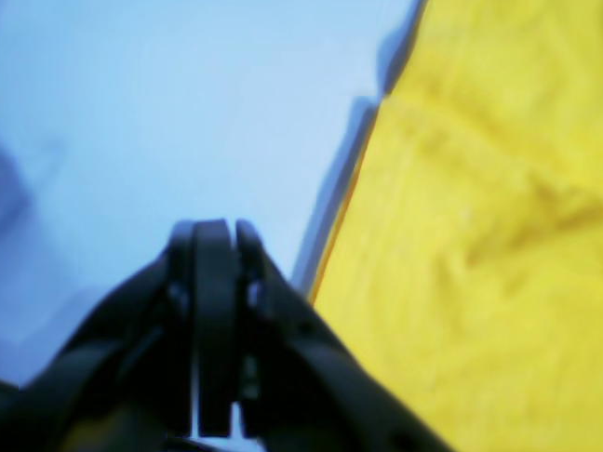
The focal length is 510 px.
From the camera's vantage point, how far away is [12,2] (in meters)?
0.210

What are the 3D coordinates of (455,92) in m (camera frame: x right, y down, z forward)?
(0.060, -0.053, 0.222)

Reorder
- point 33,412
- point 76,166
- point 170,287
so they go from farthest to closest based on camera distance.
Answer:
1. point 76,166
2. point 170,287
3. point 33,412

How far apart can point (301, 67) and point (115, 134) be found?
8.3 cm

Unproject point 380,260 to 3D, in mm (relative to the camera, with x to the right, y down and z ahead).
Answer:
(30, 15, 214)

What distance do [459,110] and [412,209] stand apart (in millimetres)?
44

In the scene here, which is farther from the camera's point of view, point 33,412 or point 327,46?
point 327,46

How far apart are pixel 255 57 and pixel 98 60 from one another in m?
0.068

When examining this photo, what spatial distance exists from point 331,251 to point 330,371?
0.139 metres

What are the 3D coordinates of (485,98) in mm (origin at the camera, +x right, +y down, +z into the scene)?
(71, -51, 223)

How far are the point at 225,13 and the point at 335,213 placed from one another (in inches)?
3.81

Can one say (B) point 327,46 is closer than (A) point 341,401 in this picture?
No

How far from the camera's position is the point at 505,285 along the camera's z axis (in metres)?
0.220

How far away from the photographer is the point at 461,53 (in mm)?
224

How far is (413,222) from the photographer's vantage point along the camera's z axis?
0.217 m

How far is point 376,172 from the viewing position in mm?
217

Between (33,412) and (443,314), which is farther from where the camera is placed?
(443,314)

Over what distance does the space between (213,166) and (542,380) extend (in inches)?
6.23

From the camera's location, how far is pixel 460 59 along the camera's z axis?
0.224m

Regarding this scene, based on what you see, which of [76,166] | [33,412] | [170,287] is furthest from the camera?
[76,166]

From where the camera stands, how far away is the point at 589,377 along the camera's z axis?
221 millimetres

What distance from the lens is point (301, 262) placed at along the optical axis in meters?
0.210

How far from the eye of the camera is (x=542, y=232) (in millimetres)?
221
